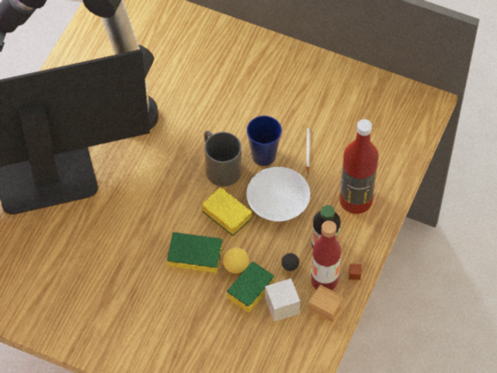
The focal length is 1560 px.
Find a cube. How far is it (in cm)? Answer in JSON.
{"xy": [282, 300], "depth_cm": 332.6}
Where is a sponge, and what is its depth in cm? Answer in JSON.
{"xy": [250, 287], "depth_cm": 337.0}
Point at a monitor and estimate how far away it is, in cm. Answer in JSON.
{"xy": [66, 127], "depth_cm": 341.7}
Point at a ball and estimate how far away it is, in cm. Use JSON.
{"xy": [290, 262], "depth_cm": 339.9}
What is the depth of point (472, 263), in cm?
414.0
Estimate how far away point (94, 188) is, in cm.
353.0
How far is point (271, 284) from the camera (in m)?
3.398
